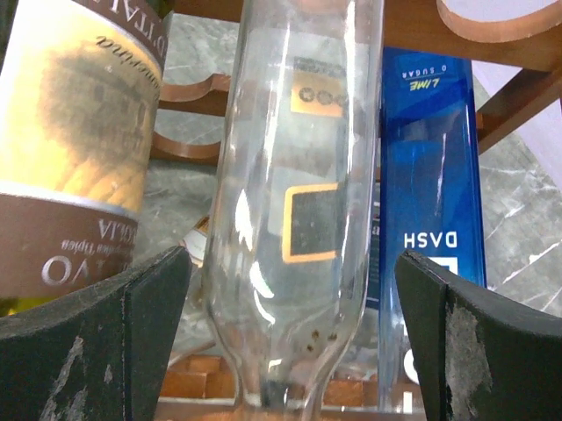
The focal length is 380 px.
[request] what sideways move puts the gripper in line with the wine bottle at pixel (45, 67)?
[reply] left by 67 millimetres
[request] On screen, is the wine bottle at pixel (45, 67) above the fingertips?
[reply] yes
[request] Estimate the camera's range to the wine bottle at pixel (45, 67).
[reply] about 105 millimetres
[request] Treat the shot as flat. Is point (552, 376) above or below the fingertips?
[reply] below
